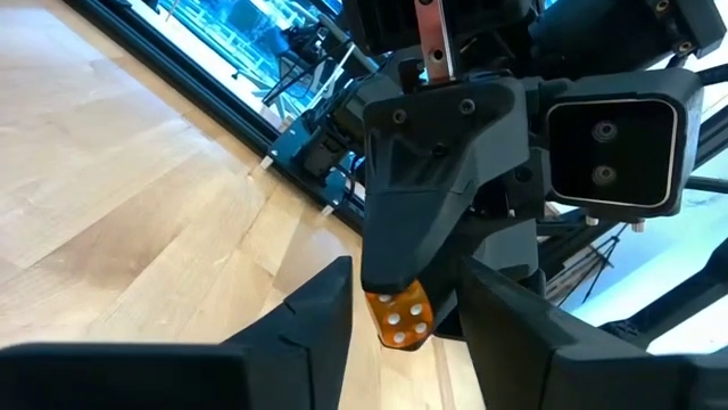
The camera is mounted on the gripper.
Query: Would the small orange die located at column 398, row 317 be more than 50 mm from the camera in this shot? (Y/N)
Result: Y
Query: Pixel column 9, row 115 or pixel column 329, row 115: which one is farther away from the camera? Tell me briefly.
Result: Probably pixel column 329, row 115.
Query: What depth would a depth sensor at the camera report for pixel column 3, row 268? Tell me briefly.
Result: Pixel column 3, row 268 sits about 208 mm away.
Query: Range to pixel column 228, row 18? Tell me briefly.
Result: The depth is 2616 mm.
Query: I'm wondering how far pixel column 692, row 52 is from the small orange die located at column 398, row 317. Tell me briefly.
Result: approx 199 mm
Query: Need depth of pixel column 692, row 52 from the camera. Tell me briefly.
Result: Approximately 179 mm.
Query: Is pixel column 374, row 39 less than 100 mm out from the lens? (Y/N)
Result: N
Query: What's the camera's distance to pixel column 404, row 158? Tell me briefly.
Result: Approximately 138 mm.
